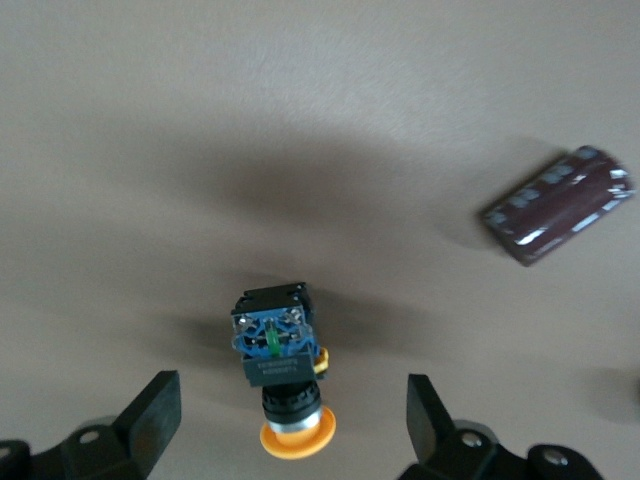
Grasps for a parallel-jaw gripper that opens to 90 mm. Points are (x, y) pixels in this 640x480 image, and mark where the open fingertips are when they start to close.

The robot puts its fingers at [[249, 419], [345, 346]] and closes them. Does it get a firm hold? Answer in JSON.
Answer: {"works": true}

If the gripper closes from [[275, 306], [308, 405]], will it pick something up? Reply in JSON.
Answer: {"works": false, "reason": "too_narrow"}

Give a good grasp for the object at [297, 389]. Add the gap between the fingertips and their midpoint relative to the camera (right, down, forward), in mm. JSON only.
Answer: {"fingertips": [[236, 367], [350, 348]], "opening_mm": 60, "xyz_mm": [-15, 61, 201]}

